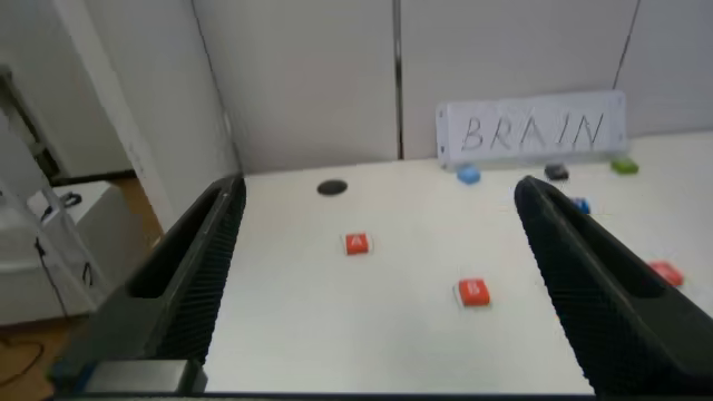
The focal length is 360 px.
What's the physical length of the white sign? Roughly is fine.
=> 35 centimetres
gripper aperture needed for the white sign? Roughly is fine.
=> 11 centimetres
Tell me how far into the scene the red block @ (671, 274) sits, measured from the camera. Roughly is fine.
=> 42 centimetres
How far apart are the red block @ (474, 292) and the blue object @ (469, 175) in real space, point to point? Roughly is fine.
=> 27 centimetres
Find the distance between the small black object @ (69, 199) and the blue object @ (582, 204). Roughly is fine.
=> 150 centimetres
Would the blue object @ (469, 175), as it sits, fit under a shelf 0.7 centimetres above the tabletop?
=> no
